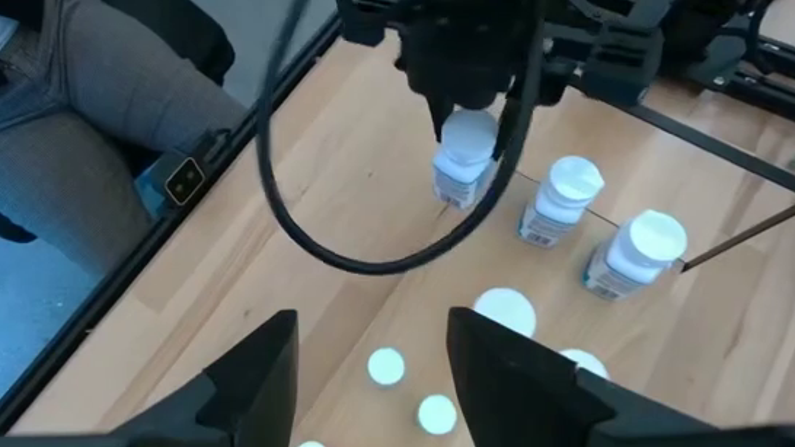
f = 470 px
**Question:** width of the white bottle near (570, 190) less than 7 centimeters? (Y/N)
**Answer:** Y

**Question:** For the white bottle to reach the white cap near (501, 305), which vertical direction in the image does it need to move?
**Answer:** down

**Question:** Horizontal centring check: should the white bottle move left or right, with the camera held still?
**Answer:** left

